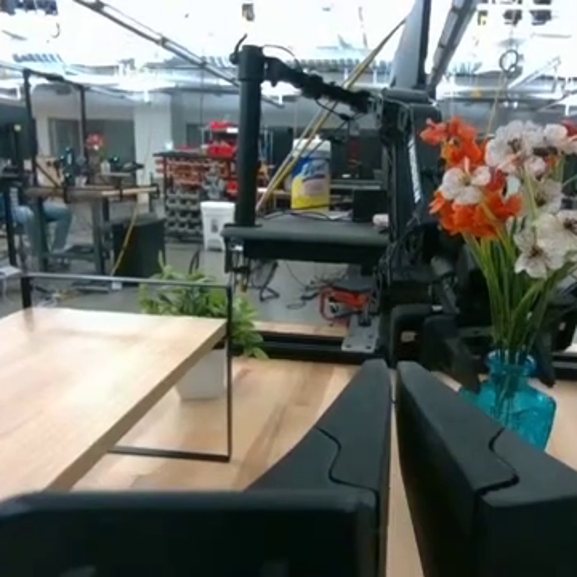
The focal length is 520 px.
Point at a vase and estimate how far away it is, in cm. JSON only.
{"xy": [518, 406], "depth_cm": 48.1}
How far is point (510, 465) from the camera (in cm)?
6.3
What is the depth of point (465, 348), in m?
0.47
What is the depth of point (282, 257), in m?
1.16
